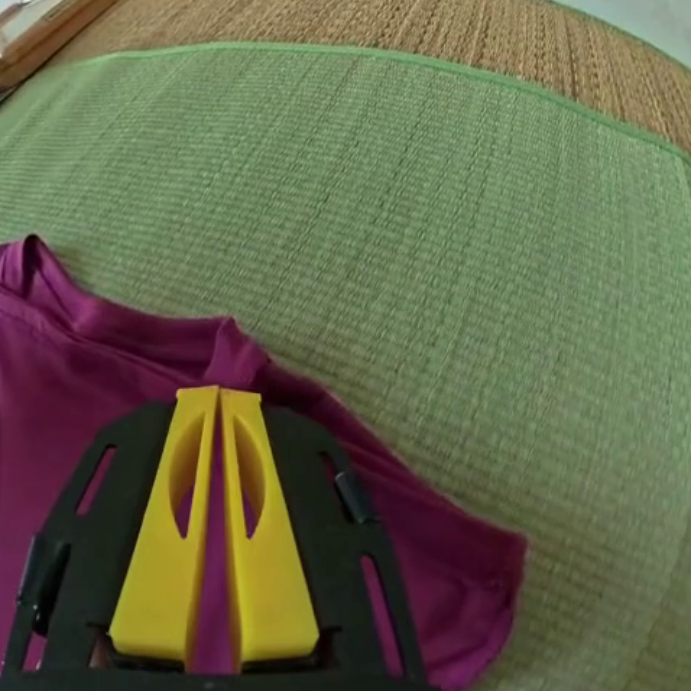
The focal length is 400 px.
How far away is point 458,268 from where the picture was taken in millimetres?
263

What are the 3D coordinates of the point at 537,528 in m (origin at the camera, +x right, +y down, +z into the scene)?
(0.108, 0.089, 0.197)

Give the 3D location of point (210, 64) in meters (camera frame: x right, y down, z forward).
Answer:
(-0.124, -0.325, 0.391)

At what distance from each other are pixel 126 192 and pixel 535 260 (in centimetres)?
32.2

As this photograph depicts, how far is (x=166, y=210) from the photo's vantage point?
0.963 feet

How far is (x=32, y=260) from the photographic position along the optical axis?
26.0cm

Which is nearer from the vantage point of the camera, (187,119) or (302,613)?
(302,613)

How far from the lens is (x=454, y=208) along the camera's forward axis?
0.929 feet

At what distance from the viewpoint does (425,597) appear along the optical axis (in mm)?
173

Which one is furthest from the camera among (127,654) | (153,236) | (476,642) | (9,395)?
(153,236)

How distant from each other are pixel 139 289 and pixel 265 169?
13.6 centimetres

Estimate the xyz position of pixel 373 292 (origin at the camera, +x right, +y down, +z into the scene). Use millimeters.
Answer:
(18, -32, 255)

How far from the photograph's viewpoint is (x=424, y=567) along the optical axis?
0.593 feet

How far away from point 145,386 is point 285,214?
155 millimetres

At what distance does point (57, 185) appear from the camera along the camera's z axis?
325 mm

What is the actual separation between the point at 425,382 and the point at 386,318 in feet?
0.14

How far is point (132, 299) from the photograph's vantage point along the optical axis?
0.848 feet

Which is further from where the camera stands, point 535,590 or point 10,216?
point 10,216

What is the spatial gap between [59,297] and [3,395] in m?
0.09

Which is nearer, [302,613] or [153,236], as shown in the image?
[302,613]

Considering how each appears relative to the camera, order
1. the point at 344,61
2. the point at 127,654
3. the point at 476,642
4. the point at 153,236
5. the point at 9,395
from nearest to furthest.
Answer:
the point at 127,654 < the point at 476,642 < the point at 9,395 < the point at 153,236 < the point at 344,61

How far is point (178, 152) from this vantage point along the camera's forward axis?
32.4 centimetres

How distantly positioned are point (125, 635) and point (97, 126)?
489mm
